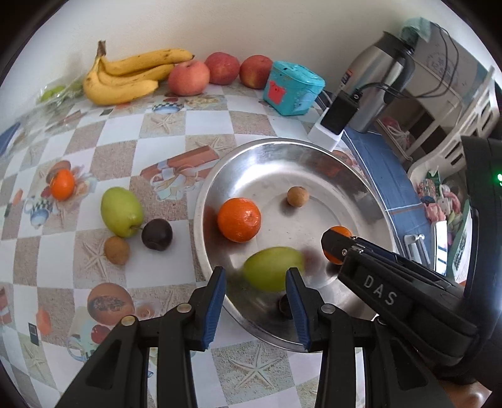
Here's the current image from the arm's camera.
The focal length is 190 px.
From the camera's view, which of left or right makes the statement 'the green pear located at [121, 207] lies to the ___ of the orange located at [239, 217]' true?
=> left
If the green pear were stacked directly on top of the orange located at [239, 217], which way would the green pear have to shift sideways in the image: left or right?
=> right
